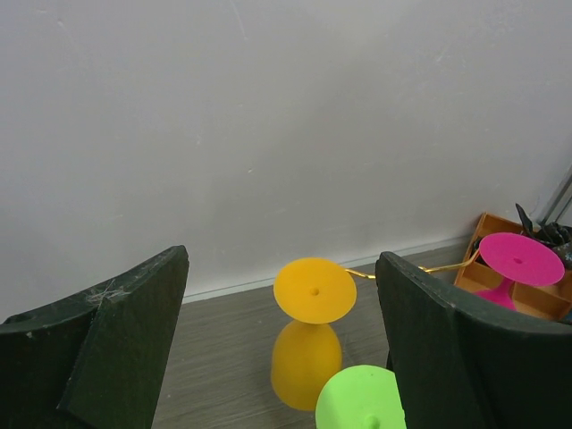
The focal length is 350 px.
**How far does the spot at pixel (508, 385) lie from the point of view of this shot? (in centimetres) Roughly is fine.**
6 cm.

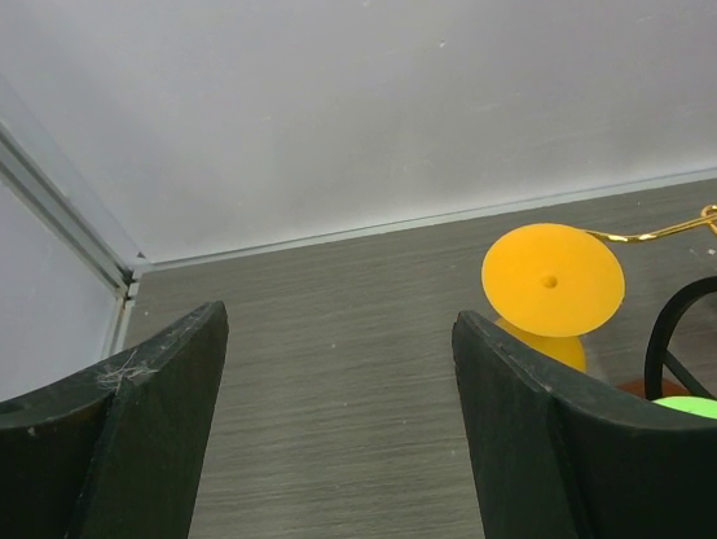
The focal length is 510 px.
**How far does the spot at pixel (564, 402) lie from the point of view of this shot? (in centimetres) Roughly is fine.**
8 cm.

